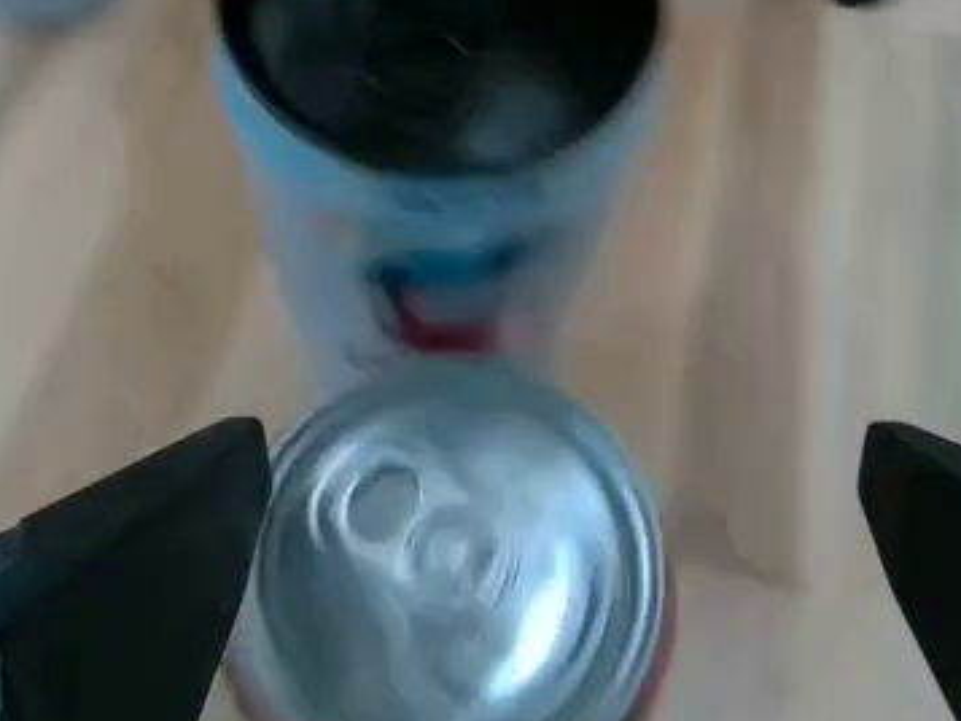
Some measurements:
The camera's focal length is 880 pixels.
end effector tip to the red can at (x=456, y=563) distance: 0.02 m
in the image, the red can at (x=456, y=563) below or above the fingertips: below
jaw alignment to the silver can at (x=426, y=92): left: 0.02 m, up: 0.04 m
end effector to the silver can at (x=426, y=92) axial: 0.01 m
